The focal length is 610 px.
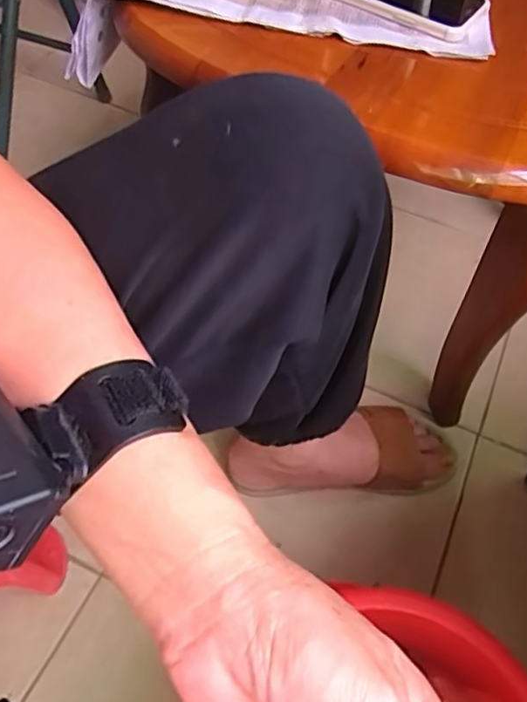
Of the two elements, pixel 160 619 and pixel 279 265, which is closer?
pixel 160 619

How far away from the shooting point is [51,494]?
0.705 feet

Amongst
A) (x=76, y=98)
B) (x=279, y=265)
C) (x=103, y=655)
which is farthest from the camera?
(x=76, y=98)

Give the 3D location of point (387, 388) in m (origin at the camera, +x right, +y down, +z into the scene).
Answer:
(0.151, 0.043, 0.736)

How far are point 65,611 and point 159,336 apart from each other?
0.441m

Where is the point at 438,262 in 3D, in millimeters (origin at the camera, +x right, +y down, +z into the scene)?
(258, -132, 866)

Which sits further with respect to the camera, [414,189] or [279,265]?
[414,189]

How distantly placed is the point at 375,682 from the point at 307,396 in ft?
0.671

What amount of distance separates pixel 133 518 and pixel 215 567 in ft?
0.118

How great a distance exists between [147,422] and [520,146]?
295mm

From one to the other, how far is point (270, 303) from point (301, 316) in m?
0.016

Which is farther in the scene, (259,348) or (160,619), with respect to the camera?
(259,348)

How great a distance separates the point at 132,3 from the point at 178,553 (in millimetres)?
405

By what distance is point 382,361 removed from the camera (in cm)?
74.9

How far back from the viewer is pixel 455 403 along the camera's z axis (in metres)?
0.668

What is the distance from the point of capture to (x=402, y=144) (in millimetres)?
373

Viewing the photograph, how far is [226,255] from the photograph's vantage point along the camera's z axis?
10.67 inches

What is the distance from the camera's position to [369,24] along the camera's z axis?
0.446m

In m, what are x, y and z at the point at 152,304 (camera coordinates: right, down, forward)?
(-0.051, -0.023, 0.289)

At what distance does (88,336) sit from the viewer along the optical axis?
0.845 ft

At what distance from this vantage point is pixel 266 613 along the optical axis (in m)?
0.216

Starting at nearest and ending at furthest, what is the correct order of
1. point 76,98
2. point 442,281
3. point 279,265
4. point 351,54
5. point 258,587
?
point 258,587 → point 279,265 → point 351,54 → point 442,281 → point 76,98

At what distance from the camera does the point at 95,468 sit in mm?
240
